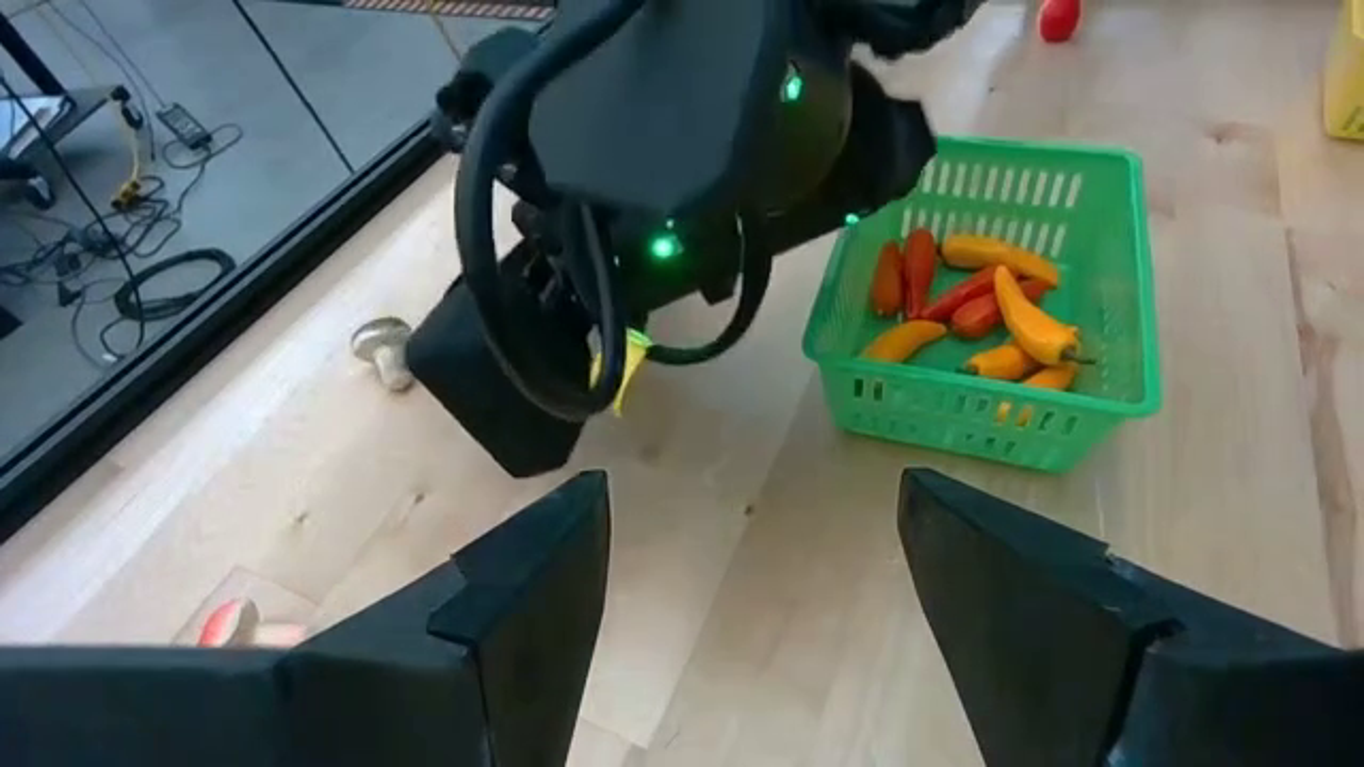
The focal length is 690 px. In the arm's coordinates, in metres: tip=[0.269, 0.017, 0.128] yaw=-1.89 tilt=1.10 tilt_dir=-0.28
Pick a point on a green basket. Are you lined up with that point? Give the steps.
Green basket: at (1045, 194)
Where the gripper would land if lowered vertically: (755, 760)
Offset right in the image: about 0.148 m
Offset up in the image: about 0.219 m
Image right, in the arm's axes = (cos(yaw), sin(yaw)) = (cos(-1.89), sin(-1.89)) = (-0.314, -0.949)
Image up, in the arm's axes = (-sin(yaw), cos(yaw)) = (0.949, -0.314)
Move = offset right * image right + offset up * image up = 0.148 * (-0.314, -0.949) + 0.219 * (0.949, -0.314) = (0.161, -0.209) m
Goal = tip + move = (0.269, 0.017) + (0.161, -0.209) = (0.430, -0.192) m
Length of the move = sqrt(0.161^2 + (-0.209)^2) = 0.264 m
Lined up (within 0.02 m)? 0.264 >= 0.02, so no
